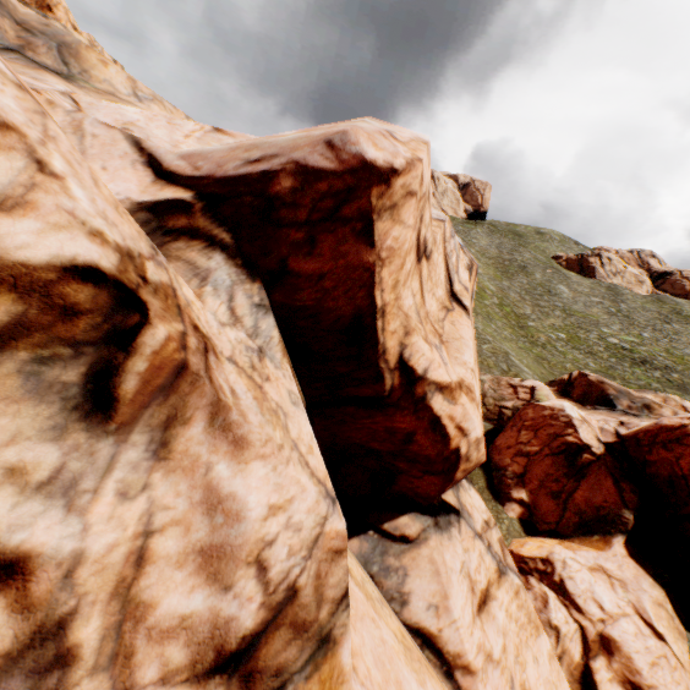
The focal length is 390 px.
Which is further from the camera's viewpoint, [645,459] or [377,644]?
[645,459]

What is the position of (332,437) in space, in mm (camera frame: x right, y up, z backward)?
(-281, -2030, -8826)

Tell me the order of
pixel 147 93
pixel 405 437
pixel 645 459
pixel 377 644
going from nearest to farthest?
pixel 377 644 < pixel 405 437 < pixel 147 93 < pixel 645 459

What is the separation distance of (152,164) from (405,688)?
893cm

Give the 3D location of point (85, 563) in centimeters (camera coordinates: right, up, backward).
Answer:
(-228, -191, -355)

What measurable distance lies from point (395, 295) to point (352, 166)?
2547 millimetres

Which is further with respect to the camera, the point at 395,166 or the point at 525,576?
the point at 525,576

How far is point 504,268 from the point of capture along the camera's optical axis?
214 ft

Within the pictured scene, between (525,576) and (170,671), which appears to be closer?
(170,671)

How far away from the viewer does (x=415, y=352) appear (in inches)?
317

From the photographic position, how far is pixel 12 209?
3.23 metres

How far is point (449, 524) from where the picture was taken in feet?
33.5

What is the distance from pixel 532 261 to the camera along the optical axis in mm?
71874

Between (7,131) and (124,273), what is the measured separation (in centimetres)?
151

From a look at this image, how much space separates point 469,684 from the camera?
28.7 feet

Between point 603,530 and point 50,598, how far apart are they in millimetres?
19191

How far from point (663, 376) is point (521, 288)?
76.5ft

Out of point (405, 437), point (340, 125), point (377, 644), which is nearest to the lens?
point (377, 644)

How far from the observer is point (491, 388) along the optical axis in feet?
88.1

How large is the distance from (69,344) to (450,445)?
25.3 ft

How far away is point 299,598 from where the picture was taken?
4.95 m

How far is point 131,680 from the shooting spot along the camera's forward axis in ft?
12.1

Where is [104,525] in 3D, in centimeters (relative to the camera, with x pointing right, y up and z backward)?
(-220, -164, -369)
